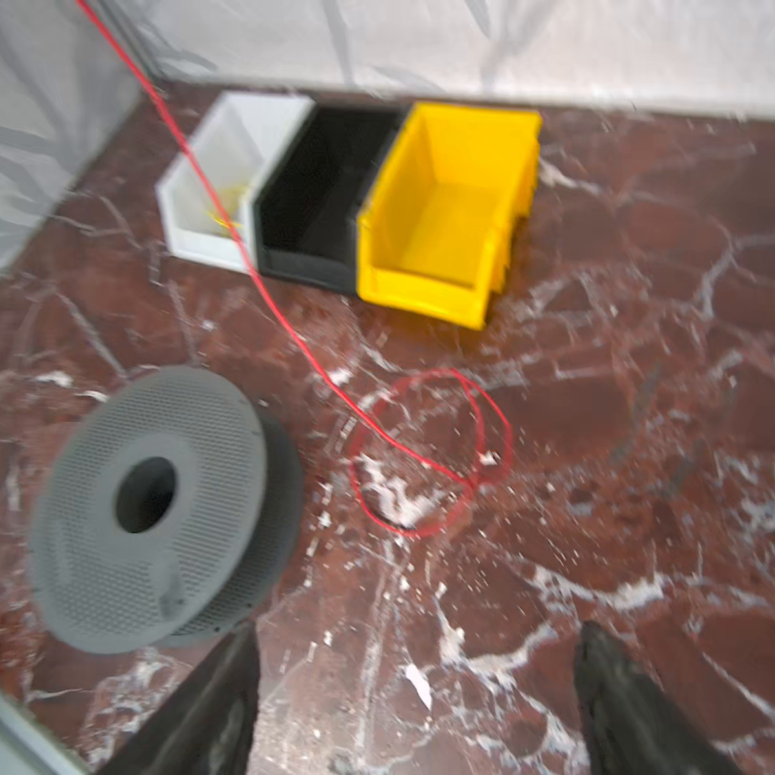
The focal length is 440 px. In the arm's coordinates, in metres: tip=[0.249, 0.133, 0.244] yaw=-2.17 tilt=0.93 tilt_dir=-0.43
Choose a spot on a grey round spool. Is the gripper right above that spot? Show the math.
Grey round spool: at (274, 539)
Spot straight below the gripper: (483, 619)
Offset right in the picture ≈ -0.166 m
Offset up in the picture ≈ 0.057 m
Picture right, in the arm's axes = (cos(yaw), sin(yaw)) = (cos(-2.17), sin(-2.17)) = (-0.564, -0.826)
Picture up, in the arm's axes = (-sin(yaw), cos(yaw)) = (0.826, -0.564)
Move = offset right × picture right + offset up × picture up = -0.166 × (-0.564, -0.826) + 0.057 × (0.826, -0.564) = (0.141, 0.105) m
New position = tip + move = (0.249, 0.133) + (0.141, 0.105) = (0.390, 0.238) m
Length of the move = √(0.141² + 0.105²) = 0.176 m
Lined up (within 0.02 m)? 0.176 ≥ 0.02, so no
